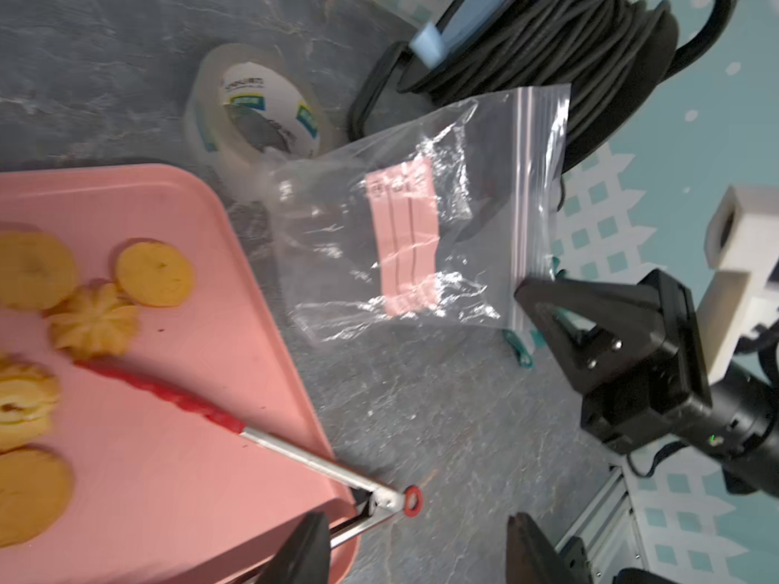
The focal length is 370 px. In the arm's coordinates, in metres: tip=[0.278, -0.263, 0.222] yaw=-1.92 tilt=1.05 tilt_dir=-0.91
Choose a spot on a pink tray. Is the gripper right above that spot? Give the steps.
Pink tray: pixel (189, 503)
Spot straight below the gripper: (193, 497)
Offset right in the image ≈ -0.002 m
Offset up in the image ≈ -0.003 m
Image right, in the arm's axes = (cos(yaw), sin(yaw)) = (cos(-1.92), sin(-1.92)) = (-0.342, -0.940)
Image up, in the arm's axes = (-sin(yaw), cos(yaw)) = (0.940, -0.342)
Move = offset right · image right + offset up · image up = -0.002 · (-0.342, -0.940) + (-0.003) · (0.940, -0.342) = (-0.002, 0.003) m
Target = tip + move = (0.278, -0.263) + (-0.002, 0.003) = (0.276, -0.260) m
Length of the move = √((-0.002)² + 0.003²) = 0.004 m
Lined up (within 0.02 m)? 0.004 < 0.02, so yes
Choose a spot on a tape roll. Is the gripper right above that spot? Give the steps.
Tape roll: pixel (251, 107)
Spot straight below the gripper: (193, 497)
Offset right in the image ≈ -0.011 m, after correcting for the viewing angle (in raw pixels, the point is right of the landing spot)
Offset up in the image ≈ 0.290 m
Image right, in the arm's axes = (cos(yaw), sin(yaw)) = (cos(-1.92), sin(-1.92)) = (-0.342, -0.940)
Image up, in the arm's axes = (-sin(yaw), cos(yaw)) = (0.940, -0.342)
Move = offset right · image right + offset up · image up = -0.011 · (-0.342, -0.940) + 0.290 · (0.940, -0.342) = (0.276, -0.089) m
Target = tip + move = (0.278, -0.263) + (0.276, -0.089) = (0.554, -0.352) m
Length of the move = √(0.276² + (-0.089)²) = 0.290 m
Lined up (within 0.02 m)? 0.290 ≥ 0.02, so no
